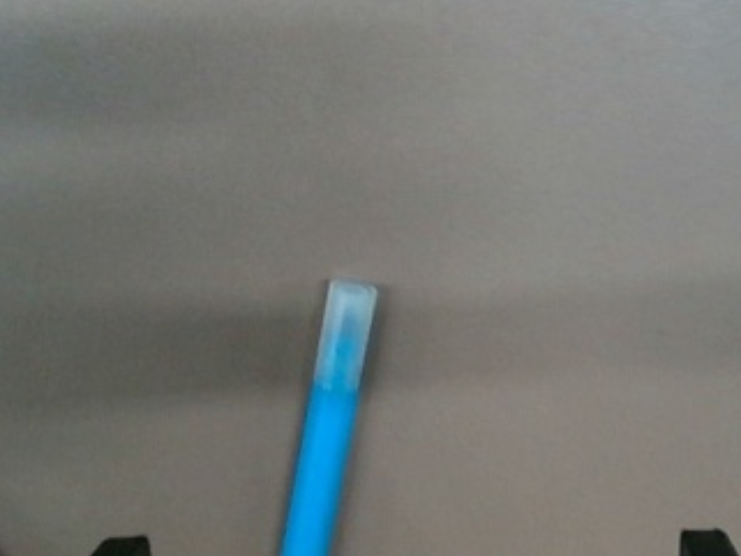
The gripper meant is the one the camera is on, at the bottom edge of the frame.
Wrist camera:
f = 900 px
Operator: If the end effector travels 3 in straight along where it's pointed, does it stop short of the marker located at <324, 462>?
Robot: yes
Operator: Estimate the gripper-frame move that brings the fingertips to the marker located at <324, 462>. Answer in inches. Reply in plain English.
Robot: Shift 1.5 in left, 1.4 in down and 5.3 in forward.
